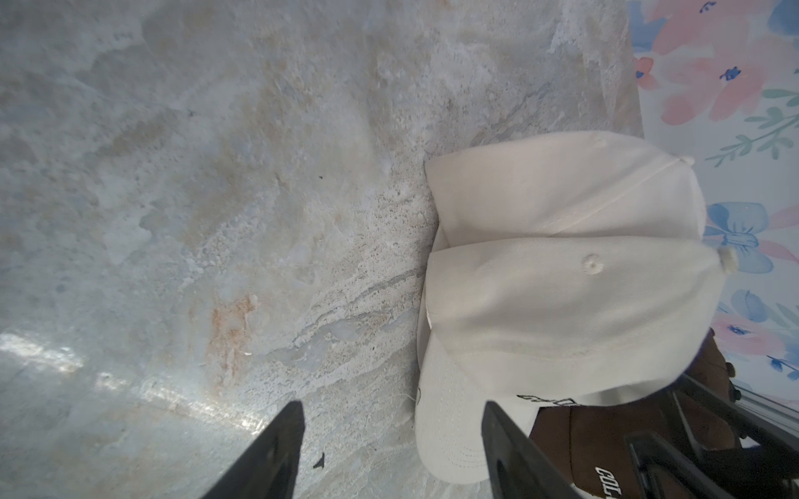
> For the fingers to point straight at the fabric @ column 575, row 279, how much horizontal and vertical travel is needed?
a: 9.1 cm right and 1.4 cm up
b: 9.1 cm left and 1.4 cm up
a
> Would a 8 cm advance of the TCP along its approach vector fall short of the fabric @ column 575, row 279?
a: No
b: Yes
a
